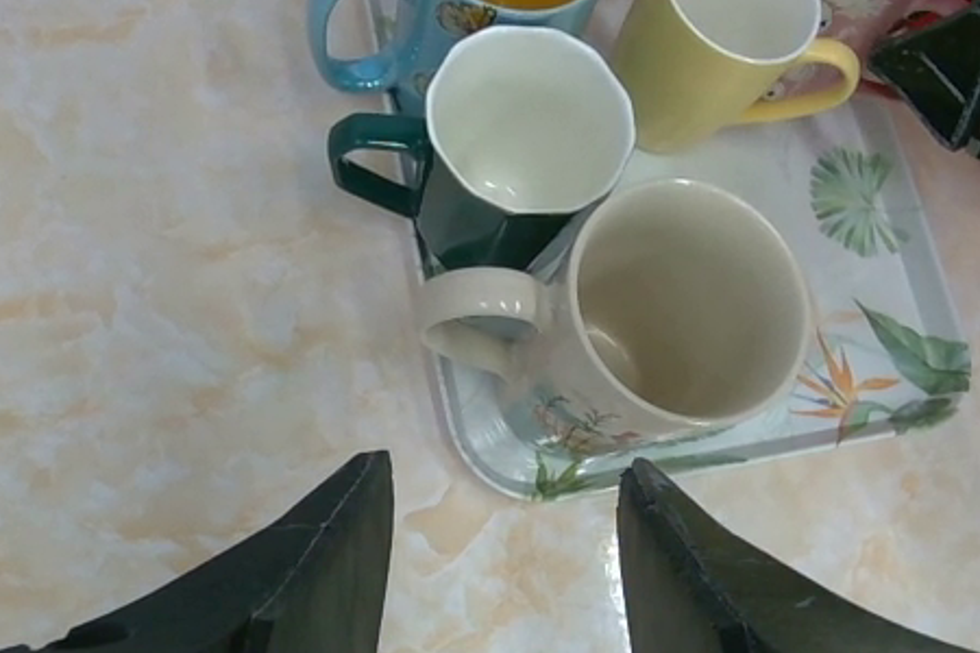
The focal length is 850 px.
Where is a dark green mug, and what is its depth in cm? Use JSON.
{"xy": [523, 136], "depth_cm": 35.7}
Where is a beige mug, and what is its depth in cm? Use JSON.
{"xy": [665, 310], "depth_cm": 37.8}
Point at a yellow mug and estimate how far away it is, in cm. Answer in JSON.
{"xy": [724, 20], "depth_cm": 42.1}
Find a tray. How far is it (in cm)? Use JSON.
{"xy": [887, 371], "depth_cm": 48.0}
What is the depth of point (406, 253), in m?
0.429
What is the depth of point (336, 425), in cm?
39.8
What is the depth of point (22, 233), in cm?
38.5
